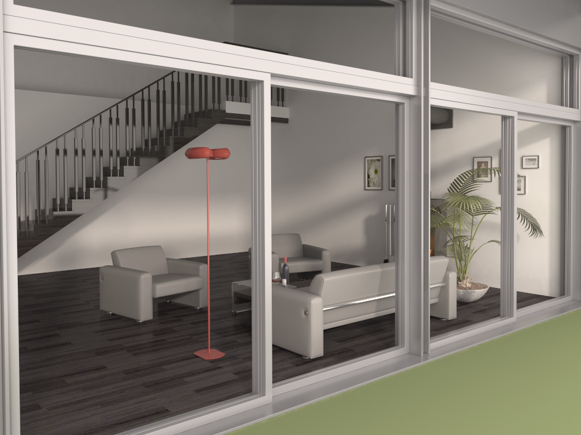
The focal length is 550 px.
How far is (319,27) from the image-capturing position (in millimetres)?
10177

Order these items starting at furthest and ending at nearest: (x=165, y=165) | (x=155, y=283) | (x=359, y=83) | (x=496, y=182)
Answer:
(x=165, y=165)
(x=496, y=182)
(x=155, y=283)
(x=359, y=83)

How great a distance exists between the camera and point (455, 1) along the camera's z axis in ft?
15.5

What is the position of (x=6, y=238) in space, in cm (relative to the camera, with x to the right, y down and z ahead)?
(-133, 10, 258)

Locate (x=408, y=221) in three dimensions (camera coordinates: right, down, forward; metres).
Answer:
(1.01, 0.04, 4.67)

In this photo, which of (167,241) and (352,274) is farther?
(167,241)

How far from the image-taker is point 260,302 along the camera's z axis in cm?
368

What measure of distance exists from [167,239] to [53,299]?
362cm

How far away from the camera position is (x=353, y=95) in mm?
4177

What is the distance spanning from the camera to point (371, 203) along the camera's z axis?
9.38 m

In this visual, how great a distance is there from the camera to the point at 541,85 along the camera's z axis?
6.99m

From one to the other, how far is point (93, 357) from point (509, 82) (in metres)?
6.13

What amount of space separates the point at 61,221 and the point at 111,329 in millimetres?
3351

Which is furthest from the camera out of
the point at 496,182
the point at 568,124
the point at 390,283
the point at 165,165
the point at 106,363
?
the point at 165,165

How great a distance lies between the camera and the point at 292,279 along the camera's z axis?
838 centimetres

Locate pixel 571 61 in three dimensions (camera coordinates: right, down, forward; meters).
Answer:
(3.45, -1.91, 6.59)

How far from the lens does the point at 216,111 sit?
32.6 ft

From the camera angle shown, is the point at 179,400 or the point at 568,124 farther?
the point at 568,124

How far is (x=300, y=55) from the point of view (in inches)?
419

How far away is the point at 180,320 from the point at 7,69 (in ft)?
12.7

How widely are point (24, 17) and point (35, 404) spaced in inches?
100

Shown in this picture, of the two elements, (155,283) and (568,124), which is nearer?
(155,283)

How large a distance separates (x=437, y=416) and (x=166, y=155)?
700cm
